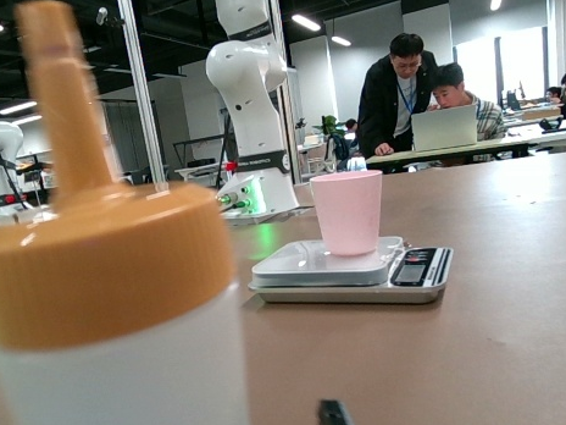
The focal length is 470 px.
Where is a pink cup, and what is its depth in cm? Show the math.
Location: (348, 198)
Edges: (346, 173), (351, 254)
Apparent size = sqrt((351 - 346)^2 + (254 - 173)^2) = 81 px
Physical size ≈ 8.6 cm
Depth = focal length * physical size / apparent size = 470 * 8.6 / 81 = 49.9 cm
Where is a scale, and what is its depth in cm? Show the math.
Location: (301, 272)
Edges: (253, 269), (448, 271)
Apparent size = sqrt((448 - 253)^2 + (271 - 269)^2) = 195 px
Physical size ≈ 19.8 cm
Depth = focal length * physical size / apparent size = 470 * 19.8 / 195 = 47.7 cm
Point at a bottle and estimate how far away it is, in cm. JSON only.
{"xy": [106, 299], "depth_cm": 7.5}
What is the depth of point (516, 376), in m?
0.30
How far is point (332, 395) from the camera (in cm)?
31.3
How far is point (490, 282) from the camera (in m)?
0.47
